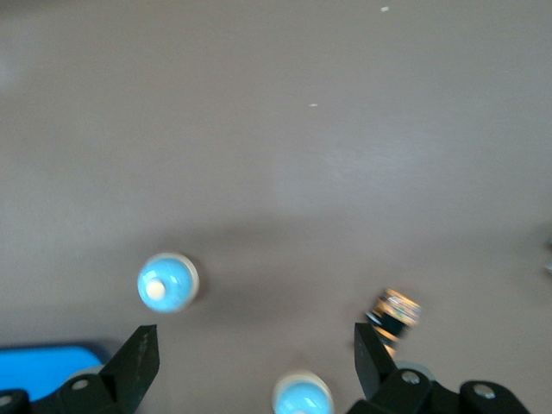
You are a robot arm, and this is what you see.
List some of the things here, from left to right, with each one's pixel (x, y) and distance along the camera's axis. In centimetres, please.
blue plastic object: [40, 372], 39.8 cm
blue plastic object: [167, 283], 34.5 cm
blue plastic object: [307, 393], 34.5 cm
black and orange battery: [393, 312], 33.9 cm

